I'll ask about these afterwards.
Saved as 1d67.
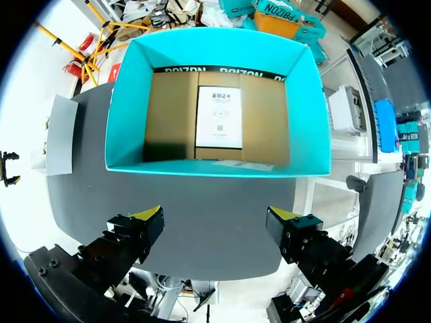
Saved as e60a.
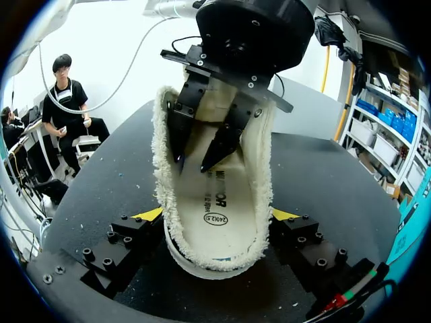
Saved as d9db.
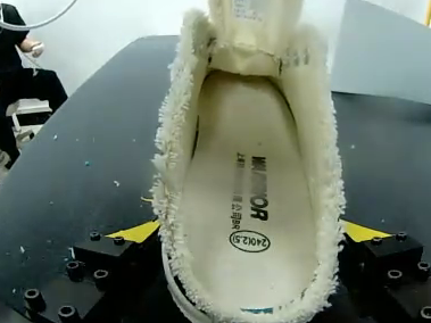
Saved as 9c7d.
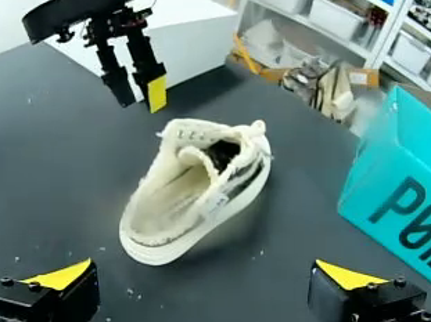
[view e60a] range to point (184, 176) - 134 mm
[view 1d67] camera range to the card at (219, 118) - 346 mm
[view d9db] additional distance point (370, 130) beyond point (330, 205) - 139 mm
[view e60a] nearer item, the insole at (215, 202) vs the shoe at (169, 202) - the shoe
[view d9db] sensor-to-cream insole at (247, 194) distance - 121 mm
